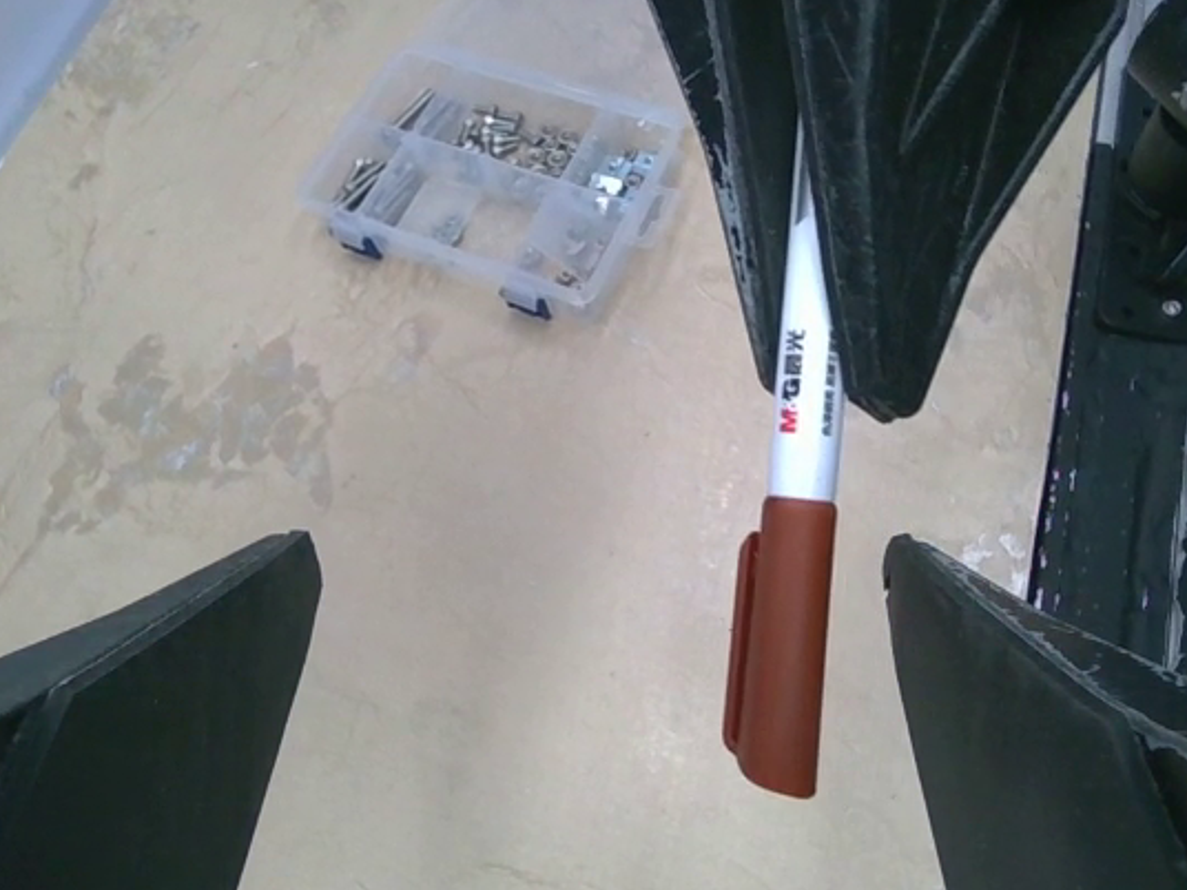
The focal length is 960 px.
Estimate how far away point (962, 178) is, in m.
0.143
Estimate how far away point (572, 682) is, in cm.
46.5
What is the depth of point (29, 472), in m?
0.542
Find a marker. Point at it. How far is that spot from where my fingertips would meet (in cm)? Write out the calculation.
Where the fingertips would meet: at (594, 563), depth ≈ 14.8 cm
Marker: at (785, 574), depth ≈ 13.3 cm
Ahead = object depth - fingertip depth = 13.3 - 14.8 = -1.5 cm
Right of the fingertips ≈ 2.7 cm
Down from the fingertips ≈ -0.1 cm
Distance = sqrt(ahead^2 + right^2 + down^2) = sqrt((-1.5)^2 + 2.7^2 + (-0.1)^2) = 3.1 cm
